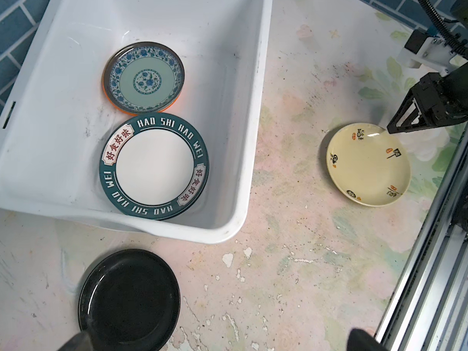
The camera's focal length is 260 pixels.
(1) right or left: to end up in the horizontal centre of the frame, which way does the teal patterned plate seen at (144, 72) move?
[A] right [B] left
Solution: [A] right
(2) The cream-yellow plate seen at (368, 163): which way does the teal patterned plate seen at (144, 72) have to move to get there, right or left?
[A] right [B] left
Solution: [A] right
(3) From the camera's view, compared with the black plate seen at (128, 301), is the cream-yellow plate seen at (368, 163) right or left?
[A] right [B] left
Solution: [A] right
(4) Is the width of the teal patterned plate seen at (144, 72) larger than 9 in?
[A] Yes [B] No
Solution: [B] No
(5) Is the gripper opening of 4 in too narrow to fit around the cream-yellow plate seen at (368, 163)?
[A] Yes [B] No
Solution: [A] Yes
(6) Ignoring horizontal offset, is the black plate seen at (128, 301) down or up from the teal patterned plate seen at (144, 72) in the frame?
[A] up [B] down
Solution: [B] down
